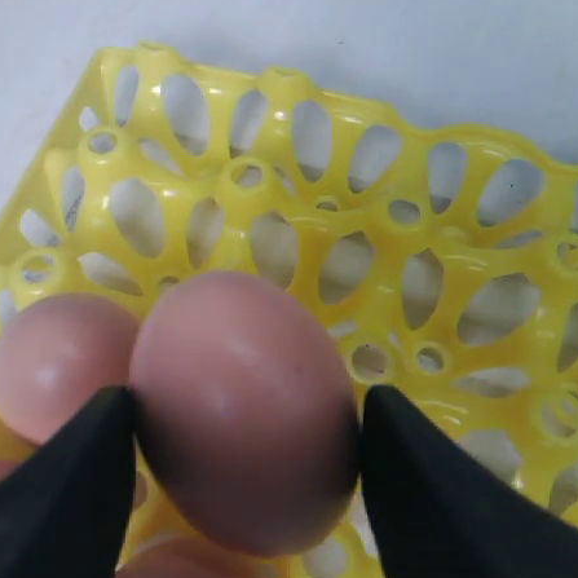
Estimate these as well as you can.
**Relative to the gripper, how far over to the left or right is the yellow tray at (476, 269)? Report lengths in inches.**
2.8 in to the right.

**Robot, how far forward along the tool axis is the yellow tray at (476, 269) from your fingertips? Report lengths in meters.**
Approx. 0.083 m.

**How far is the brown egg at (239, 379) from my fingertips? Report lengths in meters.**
0.017 m, roughly.

